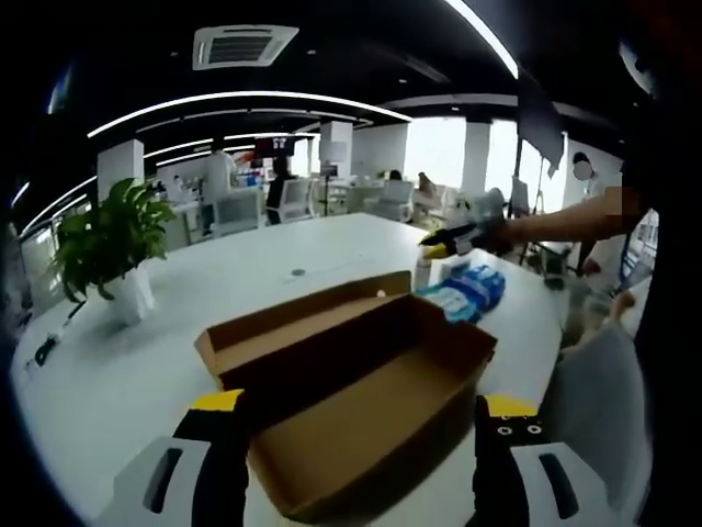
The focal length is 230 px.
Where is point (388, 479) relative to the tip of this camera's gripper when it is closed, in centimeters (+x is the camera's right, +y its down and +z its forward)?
(2.9, 15.0, 6.2)

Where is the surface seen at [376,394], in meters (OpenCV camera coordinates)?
(0.018, 0.140, 0.290)

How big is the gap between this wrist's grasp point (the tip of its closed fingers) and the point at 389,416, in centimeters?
17.6

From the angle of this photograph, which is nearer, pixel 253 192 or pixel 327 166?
pixel 253 192

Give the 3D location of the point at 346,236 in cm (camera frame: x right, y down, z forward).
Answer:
(-6.9, -21.1, 90.6)

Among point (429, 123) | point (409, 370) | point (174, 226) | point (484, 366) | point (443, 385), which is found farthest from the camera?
point (429, 123)

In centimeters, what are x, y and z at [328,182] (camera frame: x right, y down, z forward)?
(-57.3, -175.4, 350.1)

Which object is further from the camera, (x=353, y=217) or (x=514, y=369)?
(x=353, y=217)

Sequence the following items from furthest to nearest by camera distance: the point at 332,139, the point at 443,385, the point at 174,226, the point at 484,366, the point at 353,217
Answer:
the point at 332,139
the point at 174,226
the point at 353,217
the point at 443,385
the point at 484,366

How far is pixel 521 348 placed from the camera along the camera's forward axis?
0.37m

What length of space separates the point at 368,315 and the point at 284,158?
272.3 cm

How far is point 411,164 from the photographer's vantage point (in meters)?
4.60

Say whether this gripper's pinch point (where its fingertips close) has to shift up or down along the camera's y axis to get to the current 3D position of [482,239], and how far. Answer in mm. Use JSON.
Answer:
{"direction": "up", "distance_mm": 146}

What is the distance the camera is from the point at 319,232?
96.1 centimetres

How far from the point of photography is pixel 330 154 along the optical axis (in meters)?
3.21

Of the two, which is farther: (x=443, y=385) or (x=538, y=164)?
(x=538, y=164)

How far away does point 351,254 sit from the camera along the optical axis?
29.17 inches

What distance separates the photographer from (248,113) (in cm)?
349.0

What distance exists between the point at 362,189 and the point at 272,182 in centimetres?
168.9

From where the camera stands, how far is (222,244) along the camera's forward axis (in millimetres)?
817

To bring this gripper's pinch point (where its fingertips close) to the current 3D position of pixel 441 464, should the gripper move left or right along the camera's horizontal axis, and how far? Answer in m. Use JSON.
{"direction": "right", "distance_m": 0.091}

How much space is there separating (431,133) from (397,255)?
15.582 ft

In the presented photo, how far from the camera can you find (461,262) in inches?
22.27

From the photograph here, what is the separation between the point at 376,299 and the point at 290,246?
0.52m

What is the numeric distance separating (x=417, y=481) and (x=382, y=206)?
312.6 cm

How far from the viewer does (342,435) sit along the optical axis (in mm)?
233

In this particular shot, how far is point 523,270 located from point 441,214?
401.2 centimetres
